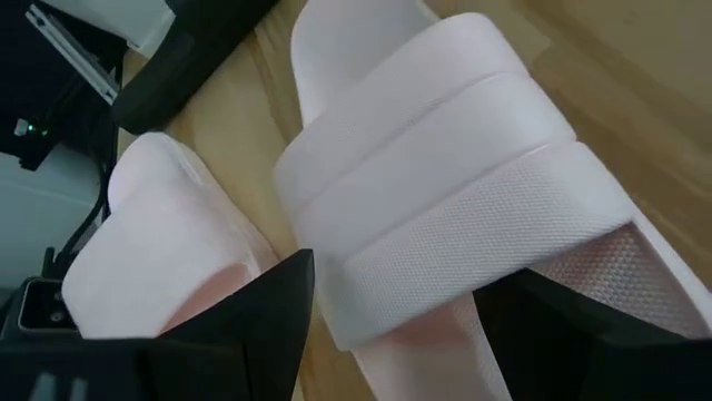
Which side would I find the pale pink slide at pixel column 446, row 189 on relative to my fingers, left or right?
Right for the pale pink slide at pixel column 446, row 189.

What up/down adjustment of the end effector, in its own frame, centers it on the pale pink slide at pixel column 446, row 189?
Go 24 millimeters up.

Tell me the distance from the viewpoint to the pale pink slide at pixel column 446, row 189.
Approximately 99 millimeters.

